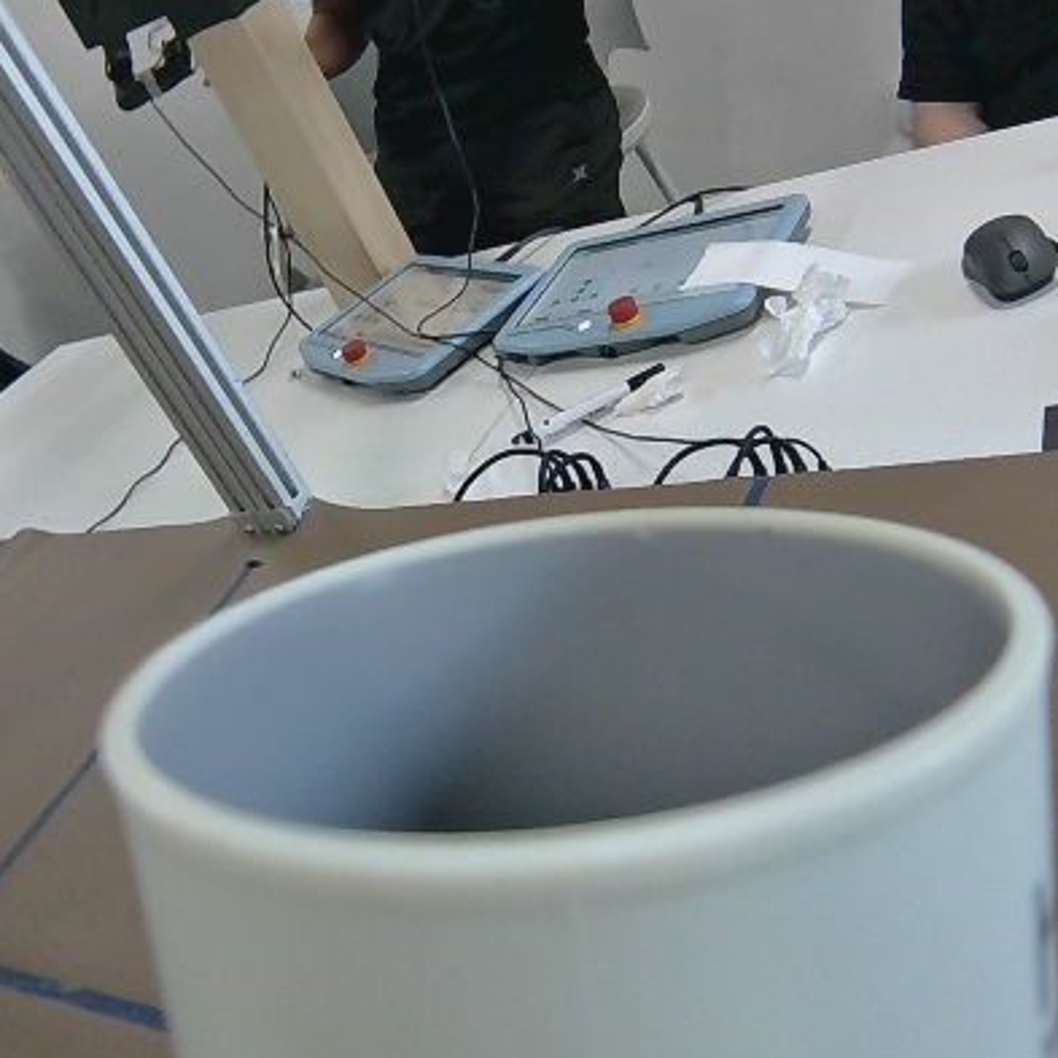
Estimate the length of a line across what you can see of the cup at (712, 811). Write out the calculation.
Real span ~ 7.1 cm
Endpoints: (122, 811), (1051, 811)
Apparent span = 1051 - 122 = 929 px
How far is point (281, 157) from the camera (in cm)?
155.6
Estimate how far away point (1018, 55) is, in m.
1.459
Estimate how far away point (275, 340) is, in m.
1.679
